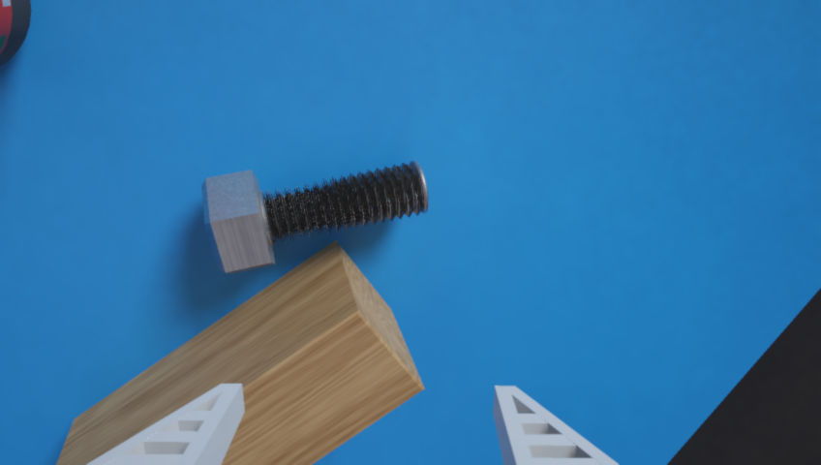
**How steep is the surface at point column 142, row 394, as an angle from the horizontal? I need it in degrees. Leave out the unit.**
90

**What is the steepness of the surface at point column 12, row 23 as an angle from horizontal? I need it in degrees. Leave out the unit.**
89

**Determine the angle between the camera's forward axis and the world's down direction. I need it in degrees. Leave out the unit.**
29

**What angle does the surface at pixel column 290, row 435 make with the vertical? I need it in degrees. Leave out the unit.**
90

